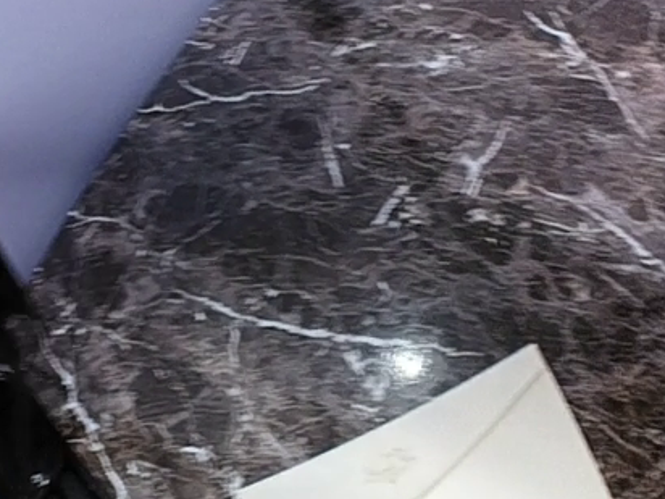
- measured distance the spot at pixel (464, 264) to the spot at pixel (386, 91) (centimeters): 18.7
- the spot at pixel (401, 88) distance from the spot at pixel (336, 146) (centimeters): 7.7
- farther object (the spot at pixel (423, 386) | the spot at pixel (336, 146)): spot at pixel (336, 146)
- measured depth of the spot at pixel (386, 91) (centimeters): 47.3
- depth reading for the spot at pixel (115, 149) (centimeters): 65.8
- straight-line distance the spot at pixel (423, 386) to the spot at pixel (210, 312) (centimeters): 19.8
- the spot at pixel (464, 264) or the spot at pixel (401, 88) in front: spot at pixel (464, 264)
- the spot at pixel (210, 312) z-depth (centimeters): 45.1
